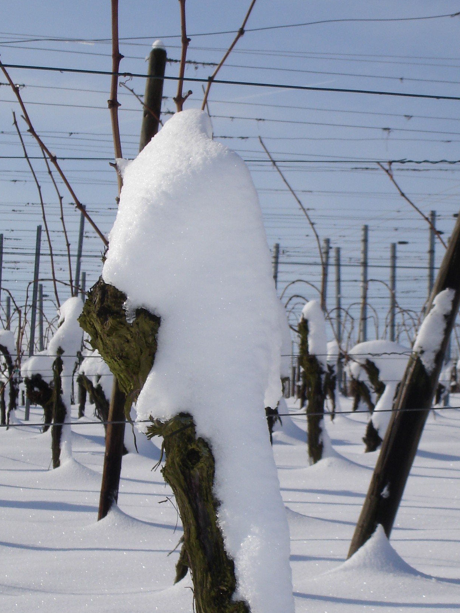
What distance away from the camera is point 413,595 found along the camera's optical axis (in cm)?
439

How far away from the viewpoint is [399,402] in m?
5.09

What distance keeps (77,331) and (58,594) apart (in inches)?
272

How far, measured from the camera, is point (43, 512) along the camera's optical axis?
24.9 ft

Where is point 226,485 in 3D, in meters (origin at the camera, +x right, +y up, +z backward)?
(-0.01, -0.43, -1.72)

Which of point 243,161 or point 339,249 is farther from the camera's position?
point 339,249

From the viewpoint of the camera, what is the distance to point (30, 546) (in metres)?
6.19

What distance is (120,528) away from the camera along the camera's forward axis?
6568 millimetres

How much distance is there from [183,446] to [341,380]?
25.8 meters

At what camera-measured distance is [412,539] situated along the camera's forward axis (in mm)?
6406

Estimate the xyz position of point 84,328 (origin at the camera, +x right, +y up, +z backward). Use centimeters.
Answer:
(-38, -6, -194)

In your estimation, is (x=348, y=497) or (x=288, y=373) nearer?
(x=348, y=497)

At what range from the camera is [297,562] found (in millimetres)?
5368

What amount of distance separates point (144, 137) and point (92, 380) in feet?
24.2

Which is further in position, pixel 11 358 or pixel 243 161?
pixel 11 358

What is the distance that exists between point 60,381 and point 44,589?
21.5 ft

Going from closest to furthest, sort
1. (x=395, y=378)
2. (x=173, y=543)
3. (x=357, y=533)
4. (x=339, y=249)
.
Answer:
(x=357, y=533)
(x=173, y=543)
(x=395, y=378)
(x=339, y=249)

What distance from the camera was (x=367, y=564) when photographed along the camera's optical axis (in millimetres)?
4772

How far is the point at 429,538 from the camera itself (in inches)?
255

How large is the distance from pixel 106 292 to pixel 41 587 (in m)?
3.57

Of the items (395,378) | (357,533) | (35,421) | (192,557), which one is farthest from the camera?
(35,421)

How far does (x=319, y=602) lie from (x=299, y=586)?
38 centimetres

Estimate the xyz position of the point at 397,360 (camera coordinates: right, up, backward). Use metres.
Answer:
(3.52, -1.14, -15.19)
